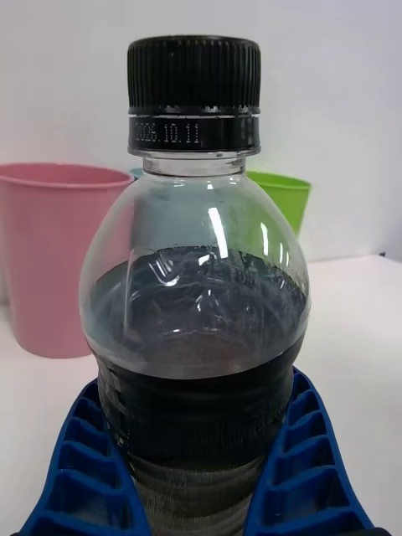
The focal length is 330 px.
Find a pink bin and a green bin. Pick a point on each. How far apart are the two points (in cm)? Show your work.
Pink bin: pixel (48, 226), depth ≈ 34.8 cm
Green bin: pixel (292, 198), depth ≈ 51.5 cm
Offset in the image plane ≈ 31.4 cm
Depth offset = 51.5 - 34.8 = 16.7 cm
Straight-line distance = sqrt(offset in the image plane^2 + depth offset^2) = sqrt(31.4^2 + 16.7^2) = 35.6 cm
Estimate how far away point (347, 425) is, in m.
0.368
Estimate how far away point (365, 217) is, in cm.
86.3
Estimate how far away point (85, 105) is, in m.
0.465
